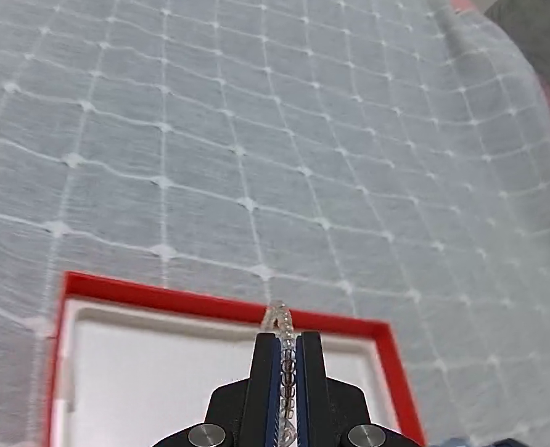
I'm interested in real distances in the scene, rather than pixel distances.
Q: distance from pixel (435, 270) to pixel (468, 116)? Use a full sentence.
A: Pixel (468, 116) lies at a distance from pixel (435, 270) of about 30.9 centimetres.
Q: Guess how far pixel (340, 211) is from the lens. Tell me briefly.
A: Pixel (340, 211) has a depth from the camera of 37.0 centimetres.
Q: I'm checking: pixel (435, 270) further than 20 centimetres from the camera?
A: Yes
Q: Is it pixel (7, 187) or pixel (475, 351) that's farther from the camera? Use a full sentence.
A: Out of pixel (7, 187) and pixel (475, 351), the one further from the camera is pixel (475, 351).
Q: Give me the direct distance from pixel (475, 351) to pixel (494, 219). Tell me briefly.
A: Pixel (475, 351) and pixel (494, 219) sit about 20.2 centimetres from each other.
